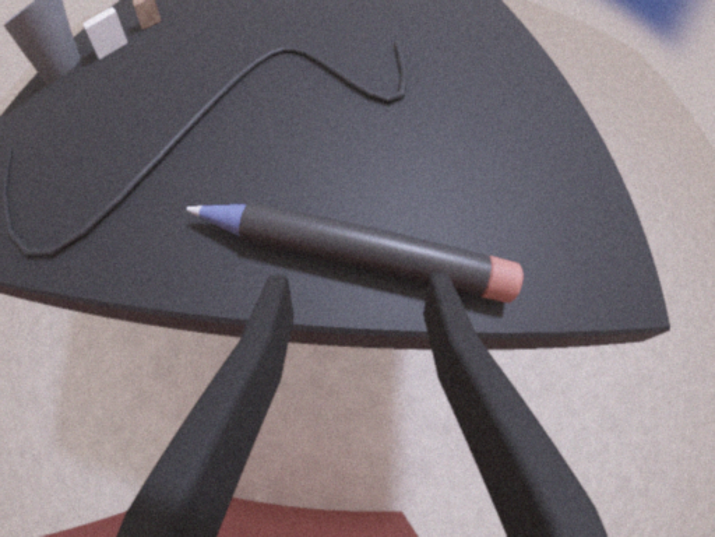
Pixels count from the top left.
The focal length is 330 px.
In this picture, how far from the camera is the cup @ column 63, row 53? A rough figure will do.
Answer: 200mm.
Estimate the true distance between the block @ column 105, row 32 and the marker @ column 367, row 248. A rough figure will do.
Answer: 374mm.
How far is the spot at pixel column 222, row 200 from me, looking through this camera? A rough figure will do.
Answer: 145mm.
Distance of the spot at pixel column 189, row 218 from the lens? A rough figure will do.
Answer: 140mm.
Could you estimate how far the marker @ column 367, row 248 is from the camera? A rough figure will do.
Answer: 119mm.
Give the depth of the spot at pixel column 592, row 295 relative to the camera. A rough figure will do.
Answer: 133mm.
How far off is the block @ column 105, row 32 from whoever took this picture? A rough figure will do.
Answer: 206mm.
